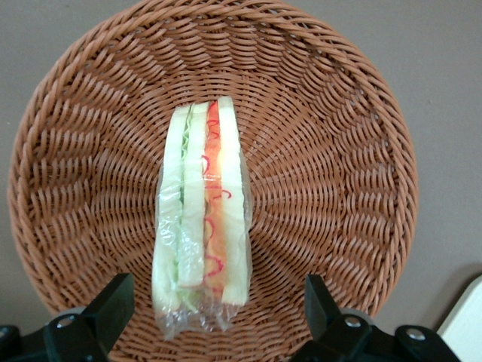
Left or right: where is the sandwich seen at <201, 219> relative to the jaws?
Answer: Left.
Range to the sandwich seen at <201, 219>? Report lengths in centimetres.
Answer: 15.9 centimeters.
